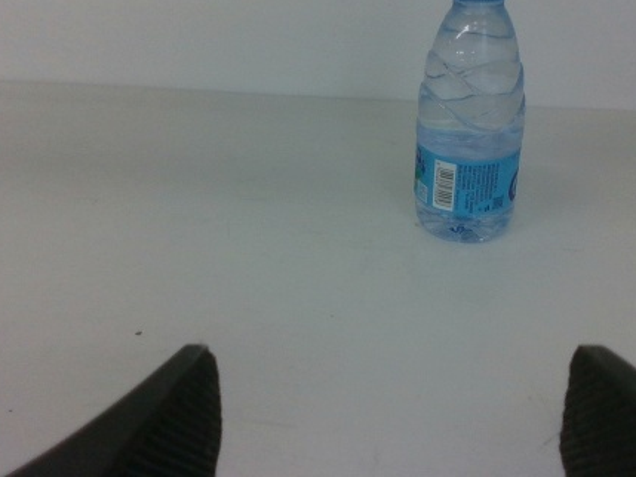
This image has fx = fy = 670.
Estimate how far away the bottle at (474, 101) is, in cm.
38.3
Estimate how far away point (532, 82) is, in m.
0.619
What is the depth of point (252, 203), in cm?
47.5
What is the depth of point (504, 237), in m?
0.434
